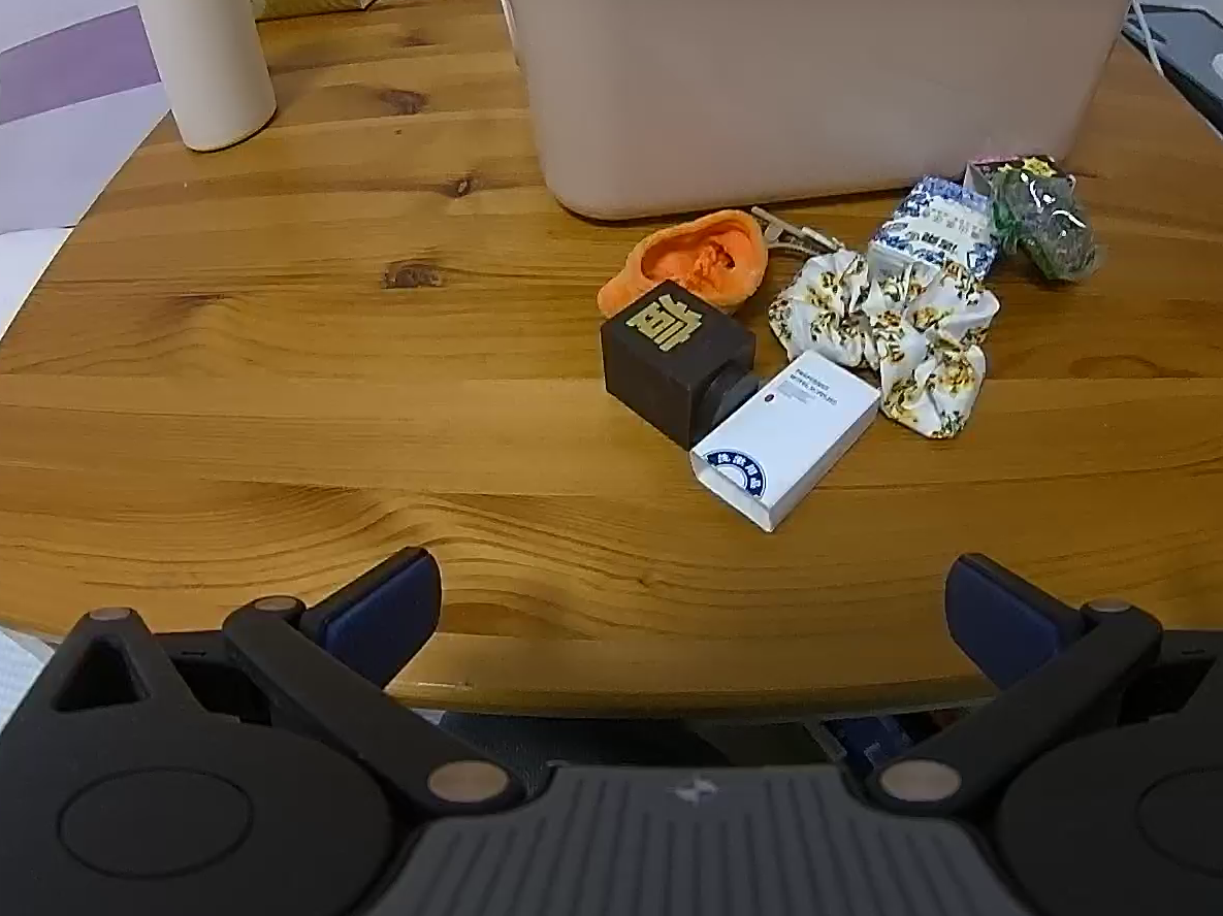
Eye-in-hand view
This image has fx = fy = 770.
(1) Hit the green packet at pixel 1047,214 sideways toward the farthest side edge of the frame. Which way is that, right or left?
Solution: left
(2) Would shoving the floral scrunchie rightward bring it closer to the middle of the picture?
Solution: no
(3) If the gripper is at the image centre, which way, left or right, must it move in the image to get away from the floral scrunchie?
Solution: left
